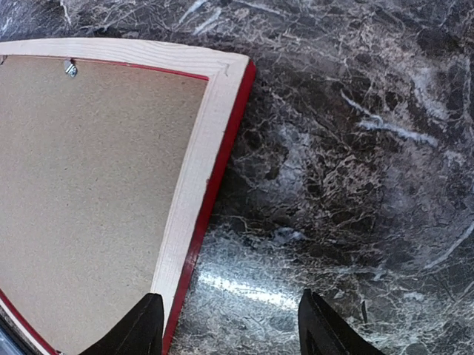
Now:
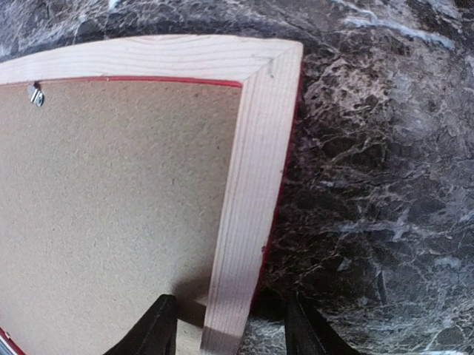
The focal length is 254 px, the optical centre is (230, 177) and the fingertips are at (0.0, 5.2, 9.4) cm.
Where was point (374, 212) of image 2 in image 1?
[362, 261]
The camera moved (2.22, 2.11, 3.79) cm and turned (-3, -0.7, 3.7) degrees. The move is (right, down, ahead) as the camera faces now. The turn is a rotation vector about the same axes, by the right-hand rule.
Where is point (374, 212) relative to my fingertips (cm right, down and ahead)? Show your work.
Match in image 1: (362, 261)
Lens distortion: too large to triangulate
Estimated depth ≈ 8.2 cm
Right of the camera ≈ 5.3 cm
Down from the camera ≈ 1.3 cm
Offset = (right, down, depth) − fingertips = (5.3, 1.3, 8.2) − (0.0, 5.2, 9.4) = (5.3, -3.9, -1.2) cm
Would closing now pinch that exact spot? no
